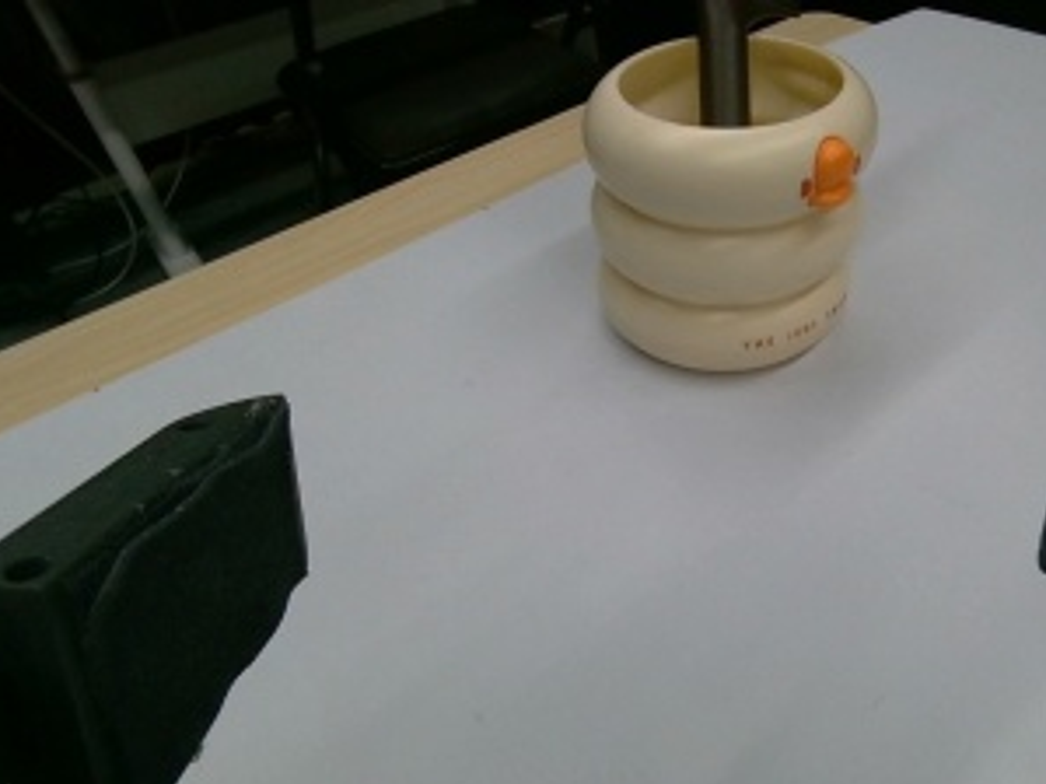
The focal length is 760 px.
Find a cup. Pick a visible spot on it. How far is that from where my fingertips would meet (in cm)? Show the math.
Where the fingertips would meet: pixel (687, 433), depth ~ 11.2 cm
Cup: pixel (729, 204), depth ~ 24.2 cm
Forward = object depth - fingertip depth = 24.2 - 11.2 = 13.0 cm
Right of the fingertips ~ 2.5 cm
Down from the fingertips ~ -7.1 cm
Total distance = sqrt(forward**2 + right**2 + down**2) = sqrt(13.0**2 + 2.5**2 + (-7.1)**2) = 15.0 cm
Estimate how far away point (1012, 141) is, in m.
0.419
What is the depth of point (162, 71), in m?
1.341
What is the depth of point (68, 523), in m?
0.064
